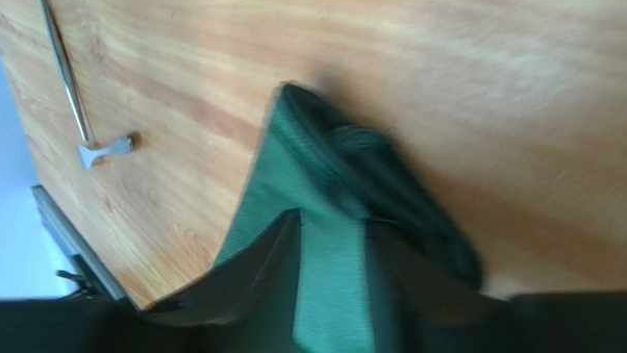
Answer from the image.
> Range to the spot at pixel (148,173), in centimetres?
32.0 cm
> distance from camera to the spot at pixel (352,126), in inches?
5.6 in
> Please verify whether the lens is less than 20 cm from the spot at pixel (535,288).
yes
